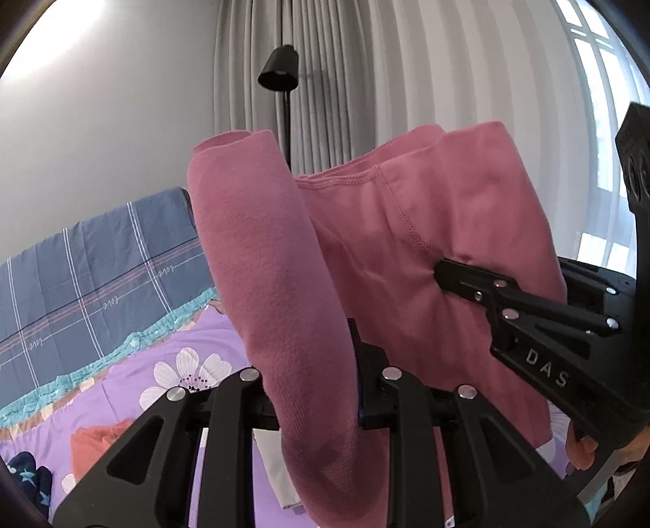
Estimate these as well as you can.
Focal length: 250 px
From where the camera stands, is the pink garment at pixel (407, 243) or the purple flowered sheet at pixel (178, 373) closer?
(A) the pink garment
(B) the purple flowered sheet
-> (A)
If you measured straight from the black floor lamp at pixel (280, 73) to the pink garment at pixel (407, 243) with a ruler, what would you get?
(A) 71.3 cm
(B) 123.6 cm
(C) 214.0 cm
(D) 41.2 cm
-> (A)
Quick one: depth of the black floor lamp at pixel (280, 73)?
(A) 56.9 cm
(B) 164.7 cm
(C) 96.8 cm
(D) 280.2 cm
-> (A)
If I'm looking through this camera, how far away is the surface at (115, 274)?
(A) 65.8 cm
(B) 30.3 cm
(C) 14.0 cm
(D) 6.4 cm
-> (A)
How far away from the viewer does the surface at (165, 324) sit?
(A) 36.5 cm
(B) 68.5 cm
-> (B)
